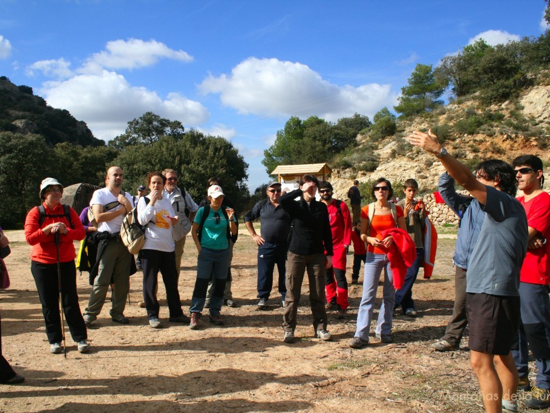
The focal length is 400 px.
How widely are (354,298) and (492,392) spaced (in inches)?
172

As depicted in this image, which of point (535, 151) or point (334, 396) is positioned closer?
point (334, 396)

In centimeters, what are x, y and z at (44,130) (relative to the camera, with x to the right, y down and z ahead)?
(-3988, -1314, 6778)

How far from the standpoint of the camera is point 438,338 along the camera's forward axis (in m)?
4.87

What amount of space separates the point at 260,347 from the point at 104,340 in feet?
6.12

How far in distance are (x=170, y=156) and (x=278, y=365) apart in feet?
123

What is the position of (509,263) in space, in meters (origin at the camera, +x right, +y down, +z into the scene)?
(1.55, 0.38, 2.68)

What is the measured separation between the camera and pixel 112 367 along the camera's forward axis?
3.92 metres

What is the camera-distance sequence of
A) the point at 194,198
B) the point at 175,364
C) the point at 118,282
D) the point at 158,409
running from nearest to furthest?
the point at 158,409
the point at 175,364
the point at 118,282
the point at 194,198

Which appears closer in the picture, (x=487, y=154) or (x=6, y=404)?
(x=6, y=404)

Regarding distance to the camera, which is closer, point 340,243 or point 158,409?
point 158,409

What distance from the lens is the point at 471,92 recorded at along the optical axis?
41.1 m

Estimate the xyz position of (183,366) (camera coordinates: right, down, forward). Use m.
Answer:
(-0.93, 1.61, 3.98)

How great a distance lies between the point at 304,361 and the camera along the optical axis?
13.6 ft

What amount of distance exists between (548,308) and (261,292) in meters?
3.79

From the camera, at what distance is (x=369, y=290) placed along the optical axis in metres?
4.64

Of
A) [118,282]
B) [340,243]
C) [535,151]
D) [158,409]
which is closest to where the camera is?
[158,409]

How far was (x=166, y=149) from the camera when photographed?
40140 mm

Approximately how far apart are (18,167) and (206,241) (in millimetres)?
35511

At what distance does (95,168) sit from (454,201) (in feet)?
174

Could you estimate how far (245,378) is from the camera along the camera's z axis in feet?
12.2

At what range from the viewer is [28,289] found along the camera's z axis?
25.0 ft

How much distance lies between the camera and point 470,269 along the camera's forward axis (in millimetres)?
2822
